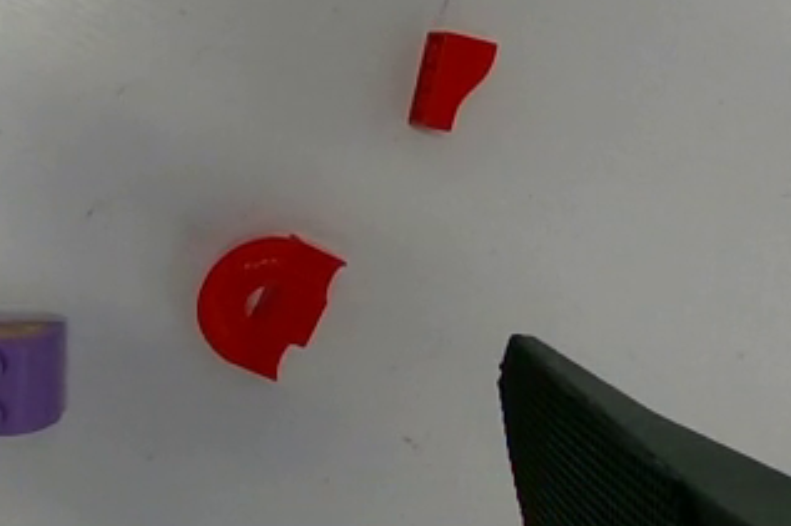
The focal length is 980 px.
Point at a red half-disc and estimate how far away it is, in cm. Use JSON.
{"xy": [270, 305], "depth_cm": 32.0}
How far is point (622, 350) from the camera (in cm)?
36.9
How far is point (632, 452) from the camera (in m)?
0.096
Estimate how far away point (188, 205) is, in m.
0.318
